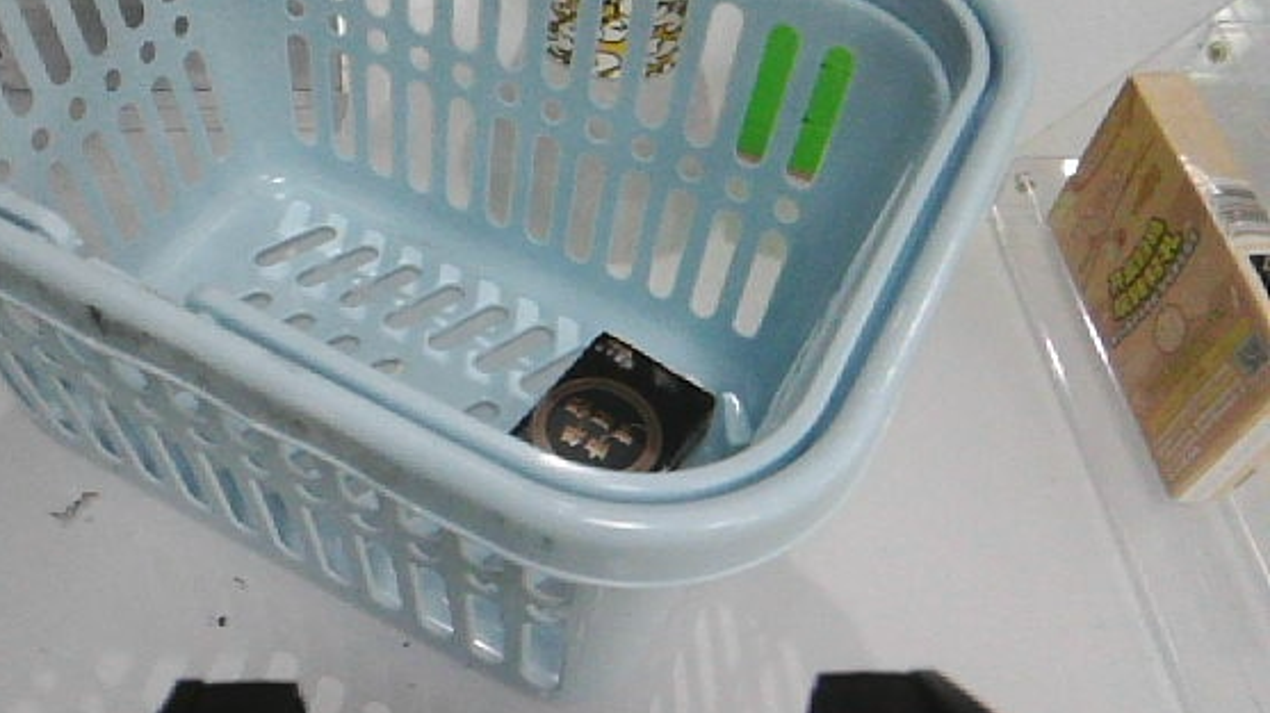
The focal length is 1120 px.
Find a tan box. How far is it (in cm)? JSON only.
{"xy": [1161, 226], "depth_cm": 43.9}
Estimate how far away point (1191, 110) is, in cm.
44.3
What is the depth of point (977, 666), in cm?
40.4
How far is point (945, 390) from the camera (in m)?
0.47
